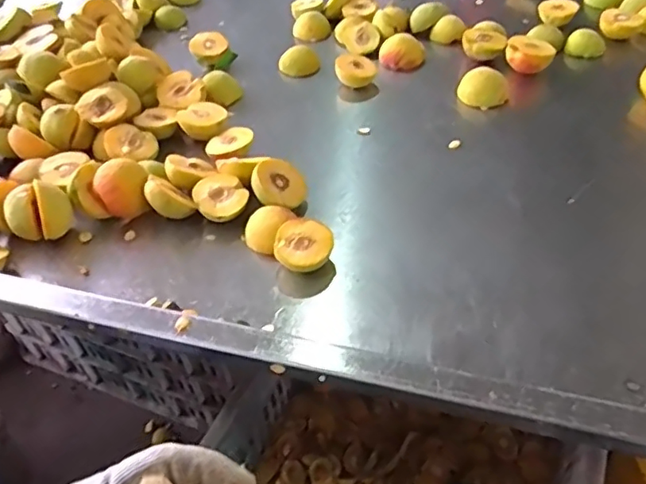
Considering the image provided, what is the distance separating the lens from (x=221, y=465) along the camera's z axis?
11.41 inches

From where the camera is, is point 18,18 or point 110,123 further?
point 18,18

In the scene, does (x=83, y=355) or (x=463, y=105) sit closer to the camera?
(x=463, y=105)

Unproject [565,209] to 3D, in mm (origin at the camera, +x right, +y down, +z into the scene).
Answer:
(257, -35, 608)

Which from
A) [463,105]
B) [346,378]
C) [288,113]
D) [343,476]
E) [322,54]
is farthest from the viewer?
[322,54]

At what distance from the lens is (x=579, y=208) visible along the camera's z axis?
1.998ft

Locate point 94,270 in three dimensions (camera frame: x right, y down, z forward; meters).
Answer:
(-0.231, 0.029, 0.579)

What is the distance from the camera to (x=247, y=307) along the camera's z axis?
0.53 m

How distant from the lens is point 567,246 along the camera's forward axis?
564mm

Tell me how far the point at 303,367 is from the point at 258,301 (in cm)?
12.4

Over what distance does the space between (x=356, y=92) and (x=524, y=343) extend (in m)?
0.46

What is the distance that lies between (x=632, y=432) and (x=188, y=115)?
1.947ft

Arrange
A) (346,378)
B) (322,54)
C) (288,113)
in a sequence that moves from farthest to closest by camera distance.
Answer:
(322,54), (288,113), (346,378)

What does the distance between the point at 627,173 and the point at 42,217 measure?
0.64m

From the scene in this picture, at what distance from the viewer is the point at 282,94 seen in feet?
2.85

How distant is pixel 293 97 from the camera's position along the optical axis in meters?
0.87

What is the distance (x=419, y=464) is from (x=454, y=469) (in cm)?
4.3

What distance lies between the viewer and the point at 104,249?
605 millimetres

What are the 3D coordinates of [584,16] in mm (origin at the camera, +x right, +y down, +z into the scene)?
(438, -379, 959)

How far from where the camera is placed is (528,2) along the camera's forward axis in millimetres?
1027

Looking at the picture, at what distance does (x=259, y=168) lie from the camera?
0.61 m

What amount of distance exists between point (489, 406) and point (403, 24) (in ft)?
2.32

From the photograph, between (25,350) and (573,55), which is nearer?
(573,55)
